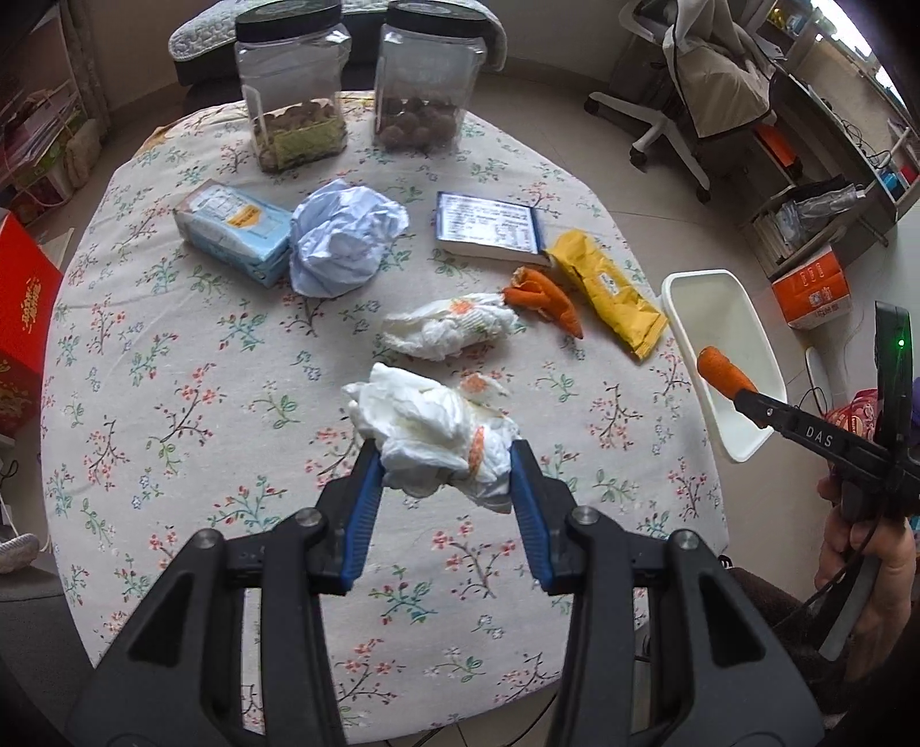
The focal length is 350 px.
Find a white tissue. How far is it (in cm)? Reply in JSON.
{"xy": [436, 436], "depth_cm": 10.4}
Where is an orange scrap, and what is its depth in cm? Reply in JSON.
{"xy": [532, 289], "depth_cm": 26.2}
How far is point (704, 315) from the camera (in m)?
0.43
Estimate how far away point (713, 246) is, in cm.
85.5
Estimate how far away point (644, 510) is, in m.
0.23
